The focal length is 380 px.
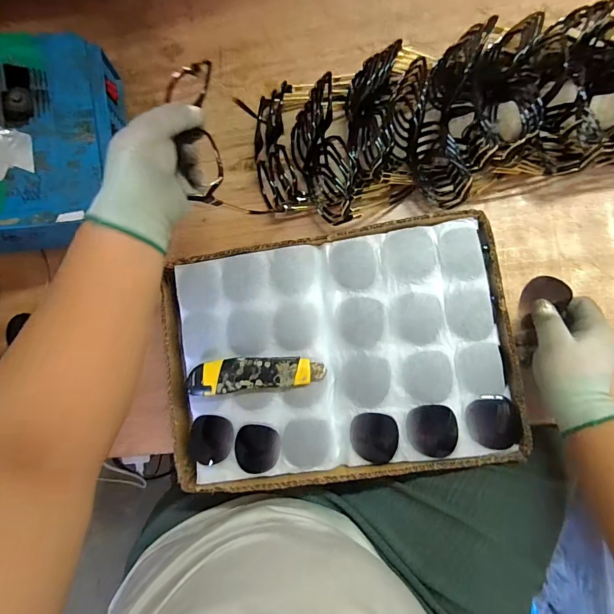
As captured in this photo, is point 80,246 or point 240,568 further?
point 240,568

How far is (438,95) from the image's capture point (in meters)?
0.46

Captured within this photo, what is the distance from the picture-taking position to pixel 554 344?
39.1 centimetres

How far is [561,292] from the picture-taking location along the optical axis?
446mm

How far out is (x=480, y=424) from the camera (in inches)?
18.44

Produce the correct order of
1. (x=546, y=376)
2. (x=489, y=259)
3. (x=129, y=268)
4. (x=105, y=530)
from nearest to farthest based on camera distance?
(x=129, y=268), (x=546, y=376), (x=489, y=259), (x=105, y=530)

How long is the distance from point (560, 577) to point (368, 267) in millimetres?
545

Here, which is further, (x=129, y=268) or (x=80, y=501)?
(x=129, y=268)

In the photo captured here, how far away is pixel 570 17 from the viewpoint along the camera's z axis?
43.1cm

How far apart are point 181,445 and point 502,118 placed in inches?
22.20

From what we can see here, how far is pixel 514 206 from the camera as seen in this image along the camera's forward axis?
476 millimetres

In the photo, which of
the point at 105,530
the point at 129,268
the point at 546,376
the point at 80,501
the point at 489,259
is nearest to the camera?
the point at 80,501

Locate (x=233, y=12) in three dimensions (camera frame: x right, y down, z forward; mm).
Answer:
(-103, -413, 541)

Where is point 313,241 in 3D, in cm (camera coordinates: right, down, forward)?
(0.8, -7.9, 46.4)

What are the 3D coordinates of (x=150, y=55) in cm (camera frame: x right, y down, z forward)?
(-22.3, -35.9, 55.0)

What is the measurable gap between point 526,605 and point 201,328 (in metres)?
0.48

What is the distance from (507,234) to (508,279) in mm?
56

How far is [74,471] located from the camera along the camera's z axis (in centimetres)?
28.4

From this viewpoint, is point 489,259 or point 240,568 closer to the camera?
point 240,568

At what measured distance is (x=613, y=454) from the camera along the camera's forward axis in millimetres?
347

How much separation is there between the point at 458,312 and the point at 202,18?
539 mm

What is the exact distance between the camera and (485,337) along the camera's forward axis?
431 mm

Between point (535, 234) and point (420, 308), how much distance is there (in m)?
0.18
